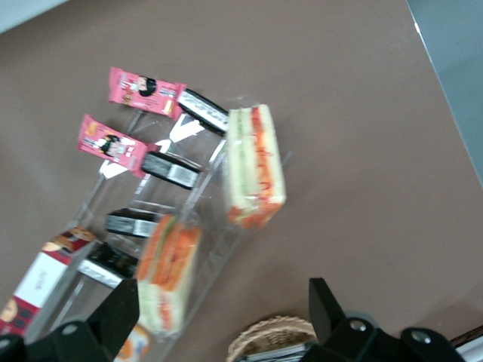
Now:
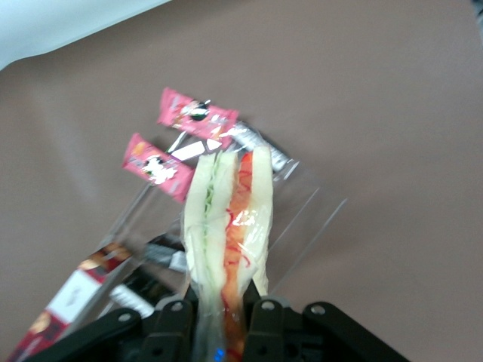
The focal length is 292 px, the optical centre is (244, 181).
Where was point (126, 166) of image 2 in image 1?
[80, 148]
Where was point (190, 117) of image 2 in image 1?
[139, 92]
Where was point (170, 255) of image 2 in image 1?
[132, 224]
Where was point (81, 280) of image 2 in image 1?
[46, 264]
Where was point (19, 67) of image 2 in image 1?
out of view
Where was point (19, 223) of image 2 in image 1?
out of view
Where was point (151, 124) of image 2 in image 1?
[102, 105]
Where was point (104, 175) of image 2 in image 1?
[60, 162]
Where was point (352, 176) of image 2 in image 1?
[303, 138]
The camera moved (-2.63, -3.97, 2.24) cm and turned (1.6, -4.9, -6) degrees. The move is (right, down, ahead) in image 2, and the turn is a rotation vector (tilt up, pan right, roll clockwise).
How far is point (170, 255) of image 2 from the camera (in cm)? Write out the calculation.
In image 1: (132, 224)
Lens distortion: small
Corrected for the turn = (132, 224) rotated by (-1.6, 4.9, 6) degrees = (155, 221)
Parallax in y = 221 - 255 = -34 px
Pixels from centre = 221 - 181 = 40 px
Depth = (focal length · move down - pixels from centre · move ahead) / parallax = (292 · (-3.97) - 40 · 2.24) / (-34) = (-1159.24 - 89.6) / (-34) = -1248.84 / (-34) = 36.7 cm
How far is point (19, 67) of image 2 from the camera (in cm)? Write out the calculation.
In image 1: out of view, so can't triangulate
Depth by eye ≈ 51.3 cm
